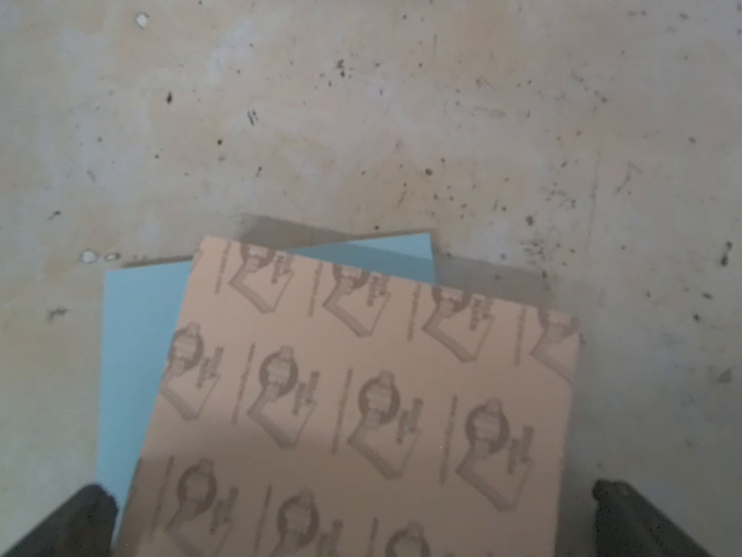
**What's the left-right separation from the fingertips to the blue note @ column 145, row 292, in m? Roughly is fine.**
0.05 m left

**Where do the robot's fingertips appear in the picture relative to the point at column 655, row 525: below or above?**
Above

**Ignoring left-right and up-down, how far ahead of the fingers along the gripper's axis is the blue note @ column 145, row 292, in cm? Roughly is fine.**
About 3 cm

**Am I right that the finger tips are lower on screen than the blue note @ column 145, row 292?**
Yes

